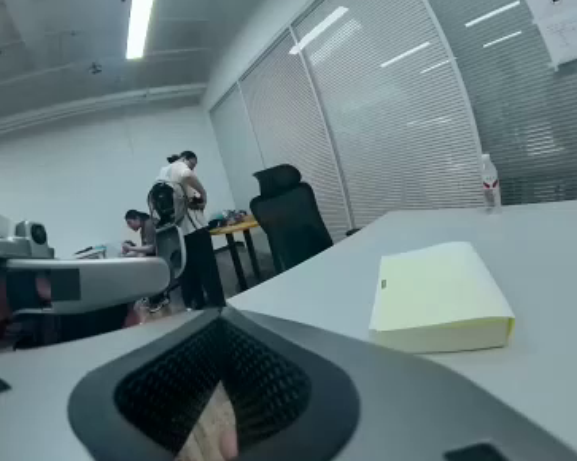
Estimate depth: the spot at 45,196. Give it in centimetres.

approximately 216.4 centimetres

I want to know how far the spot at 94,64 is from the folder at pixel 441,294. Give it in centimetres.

approximately 345.5 centimetres

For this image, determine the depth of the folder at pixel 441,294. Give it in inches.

approximately 17.7 inches

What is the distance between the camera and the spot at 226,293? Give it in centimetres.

approximately 250.8 centimetres

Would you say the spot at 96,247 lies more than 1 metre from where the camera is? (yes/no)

yes

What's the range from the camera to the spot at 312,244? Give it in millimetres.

approximately 1523 millimetres

